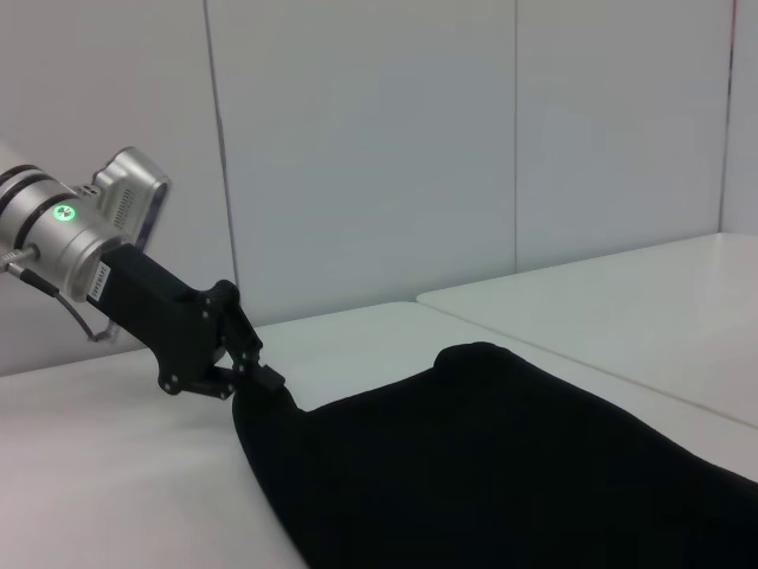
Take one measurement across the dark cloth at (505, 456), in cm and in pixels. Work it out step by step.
True span ≈ 28.7 cm
Edges: (246, 456), (693, 456)
Span in the image = 693 - 246 = 447 px
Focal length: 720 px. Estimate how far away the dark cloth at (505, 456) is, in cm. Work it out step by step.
Distance from the camera = focal length · true span / span in the image = 720 · 28.7 / 447 = 46.2 cm
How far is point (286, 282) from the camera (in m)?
0.845
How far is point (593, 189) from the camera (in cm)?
104.1
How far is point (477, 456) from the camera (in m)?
0.468
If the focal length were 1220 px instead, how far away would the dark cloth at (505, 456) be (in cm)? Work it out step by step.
Distance from the camera = focal length · true span / span in the image = 1220 · 28.7 / 447 = 78.3 cm
